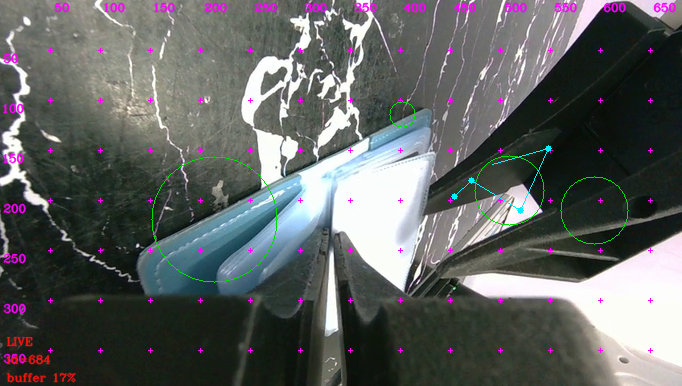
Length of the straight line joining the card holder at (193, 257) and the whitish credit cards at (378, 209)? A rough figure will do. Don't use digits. Eight centimetres.
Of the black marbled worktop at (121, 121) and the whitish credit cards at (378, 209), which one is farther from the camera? The whitish credit cards.
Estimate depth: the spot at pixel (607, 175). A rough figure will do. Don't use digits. Sixteen centimetres.
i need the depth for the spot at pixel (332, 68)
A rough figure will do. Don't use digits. Twelve centimetres.
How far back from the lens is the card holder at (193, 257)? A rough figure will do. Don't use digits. Ten centimetres.
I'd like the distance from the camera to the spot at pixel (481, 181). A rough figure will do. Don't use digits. Eighteen centimetres.
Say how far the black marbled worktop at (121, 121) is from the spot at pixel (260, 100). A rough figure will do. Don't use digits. Four centimetres.
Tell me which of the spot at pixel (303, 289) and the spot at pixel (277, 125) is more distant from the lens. The spot at pixel (277, 125).
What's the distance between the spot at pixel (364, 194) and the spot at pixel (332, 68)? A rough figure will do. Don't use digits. Five centimetres.
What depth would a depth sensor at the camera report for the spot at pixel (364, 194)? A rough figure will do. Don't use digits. Fifteen centimetres.
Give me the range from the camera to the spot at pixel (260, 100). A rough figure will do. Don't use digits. Ten centimetres.
